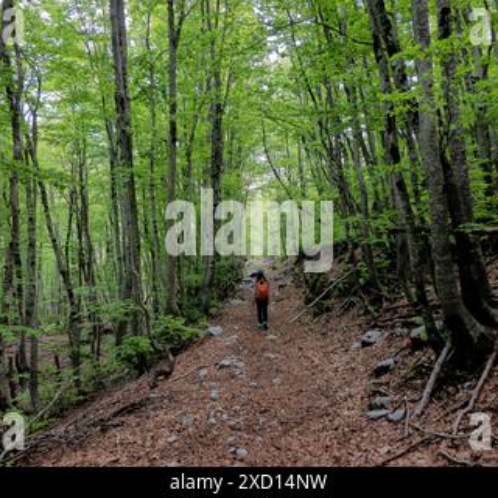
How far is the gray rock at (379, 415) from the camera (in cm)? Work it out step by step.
Opposite edges: (366, 415), (390, 411)
True size ~ 35.5 cm
Size in pixels = sqrt((390 - 366)**2 + (415 - 411)**2) = 24 px
Focal length ~ 380 px
Distance from the camera = focal length * true size / size in pixels = 380 * 35.5 / 24 = 562.1 cm
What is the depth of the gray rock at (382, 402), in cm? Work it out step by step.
Opposite edges: (369, 403), (393, 401)
True size ~ 36.4 cm
Size in pixels = sqrt((393 - 369)**2 + (403 - 401)**2) = 24 px
Distance from the camera = focal length * true size / size in pixels = 380 * 36.4 / 24 = 576.3 cm
